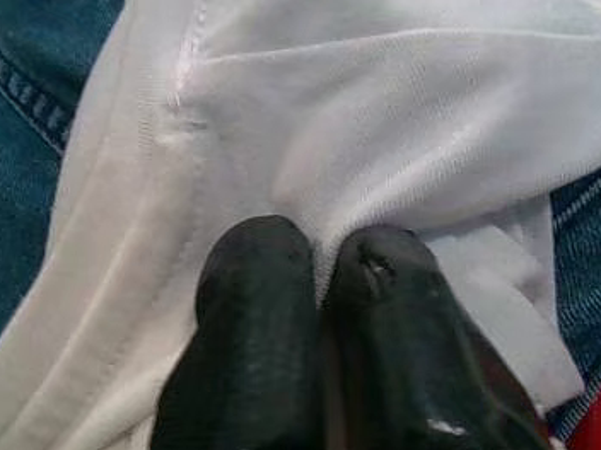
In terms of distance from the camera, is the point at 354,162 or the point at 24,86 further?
the point at 24,86

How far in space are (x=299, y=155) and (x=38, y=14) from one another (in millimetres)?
90

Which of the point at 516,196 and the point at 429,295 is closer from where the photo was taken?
the point at 429,295

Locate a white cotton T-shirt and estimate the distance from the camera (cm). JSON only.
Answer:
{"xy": [398, 16], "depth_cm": 10.9}

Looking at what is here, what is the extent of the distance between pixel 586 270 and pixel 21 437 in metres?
0.096

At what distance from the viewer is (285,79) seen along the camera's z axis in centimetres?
10.3

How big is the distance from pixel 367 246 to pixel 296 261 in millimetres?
14

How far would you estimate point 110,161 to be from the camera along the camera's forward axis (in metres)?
0.104

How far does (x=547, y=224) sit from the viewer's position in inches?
4.76

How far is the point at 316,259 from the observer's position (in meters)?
0.101

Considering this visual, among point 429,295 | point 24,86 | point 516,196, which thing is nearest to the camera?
point 429,295

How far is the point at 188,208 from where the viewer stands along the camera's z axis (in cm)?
9.9

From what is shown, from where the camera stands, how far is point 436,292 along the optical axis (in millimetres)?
83

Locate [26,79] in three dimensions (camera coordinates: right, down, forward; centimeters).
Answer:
(-6.4, -3.4, 15.8)

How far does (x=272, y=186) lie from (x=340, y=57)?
22 mm

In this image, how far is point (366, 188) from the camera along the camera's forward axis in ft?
0.339

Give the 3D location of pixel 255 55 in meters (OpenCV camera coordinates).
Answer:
(-0.007, -0.025, 0.102)

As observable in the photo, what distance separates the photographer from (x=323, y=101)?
104 mm
